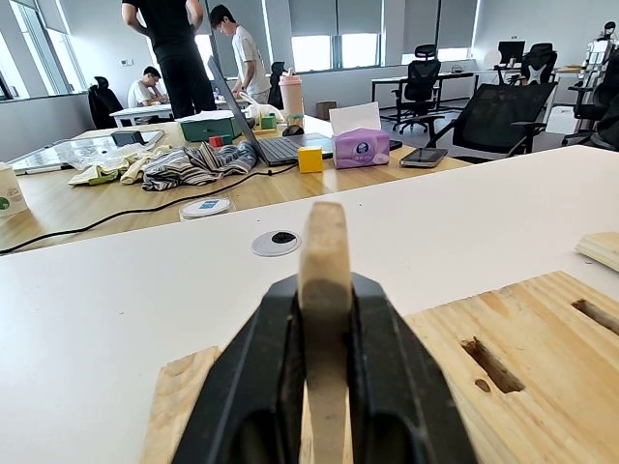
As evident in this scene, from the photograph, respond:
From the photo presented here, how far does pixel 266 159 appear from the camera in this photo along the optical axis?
24.09 inches

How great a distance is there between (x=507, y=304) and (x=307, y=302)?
0.14 m

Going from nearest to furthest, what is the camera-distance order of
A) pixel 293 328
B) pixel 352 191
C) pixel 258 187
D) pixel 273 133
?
1. pixel 293 328
2. pixel 352 191
3. pixel 258 187
4. pixel 273 133

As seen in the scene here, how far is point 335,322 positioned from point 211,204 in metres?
0.38

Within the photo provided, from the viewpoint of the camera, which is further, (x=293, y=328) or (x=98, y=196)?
(x=98, y=196)

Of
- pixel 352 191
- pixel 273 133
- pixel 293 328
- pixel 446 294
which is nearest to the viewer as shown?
pixel 293 328

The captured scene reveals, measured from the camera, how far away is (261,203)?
447 millimetres

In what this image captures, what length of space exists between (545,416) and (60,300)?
12.81 inches

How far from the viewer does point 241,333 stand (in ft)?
0.22

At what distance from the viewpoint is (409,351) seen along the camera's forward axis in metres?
0.06

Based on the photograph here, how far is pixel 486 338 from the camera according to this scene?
0.475 ft

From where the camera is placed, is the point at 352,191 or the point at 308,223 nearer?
the point at 308,223

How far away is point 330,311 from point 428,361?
2.4 cm

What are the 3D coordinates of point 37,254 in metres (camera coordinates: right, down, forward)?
(-0.287, 0.000, 0.297)

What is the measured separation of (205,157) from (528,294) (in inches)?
23.58

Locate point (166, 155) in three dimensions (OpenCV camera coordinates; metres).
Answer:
(-0.318, -0.208, 0.611)

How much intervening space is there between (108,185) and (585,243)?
72.0 centimetres

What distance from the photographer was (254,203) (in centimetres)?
44.9

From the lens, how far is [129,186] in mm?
555

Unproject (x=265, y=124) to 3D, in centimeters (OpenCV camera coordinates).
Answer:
(-15.8, -38.5, 86.0)

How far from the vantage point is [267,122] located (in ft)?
2.82

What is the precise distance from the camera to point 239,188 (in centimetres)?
51.3

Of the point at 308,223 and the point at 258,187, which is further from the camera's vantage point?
the point at 258,187
